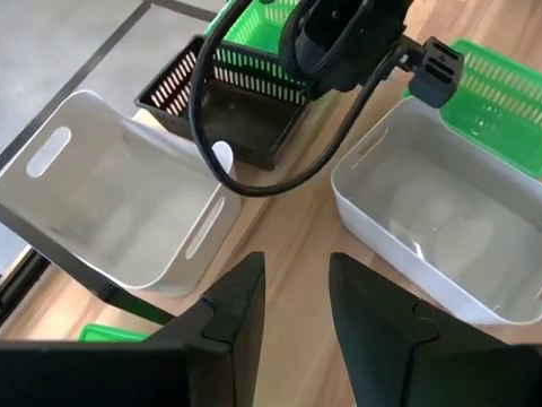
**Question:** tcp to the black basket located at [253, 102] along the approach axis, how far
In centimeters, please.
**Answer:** 39.1

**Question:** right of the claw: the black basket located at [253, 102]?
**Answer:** no

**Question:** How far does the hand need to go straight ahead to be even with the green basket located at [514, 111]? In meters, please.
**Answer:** 0.328

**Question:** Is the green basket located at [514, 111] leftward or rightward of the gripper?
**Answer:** right

